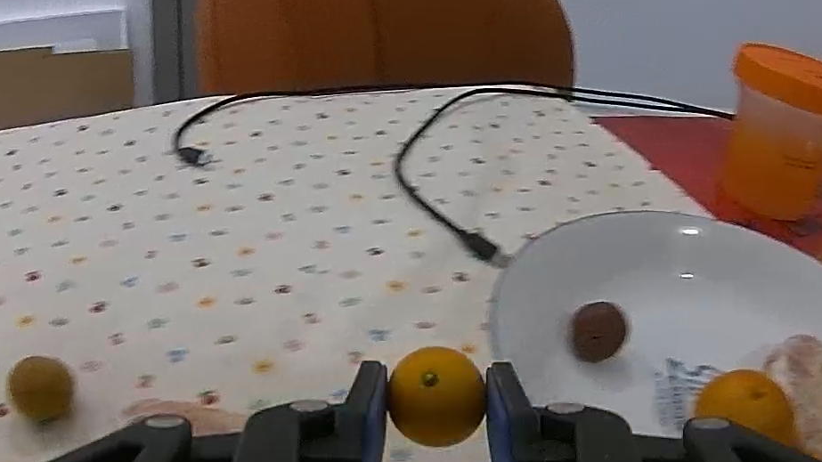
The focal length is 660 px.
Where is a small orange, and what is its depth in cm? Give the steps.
Location: (436, 407)
Endpoints: (436, 346), (436, 447)
Size in the image = 447 - 346 = 101 px
Physical size ≈ 2.2 cm
Distance from the camera = focal length · physical size / size in the image = 660 · 2.2 / 101 = 14.4 cm
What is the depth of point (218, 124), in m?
0.447
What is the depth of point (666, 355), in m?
0.285
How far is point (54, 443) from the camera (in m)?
0.207
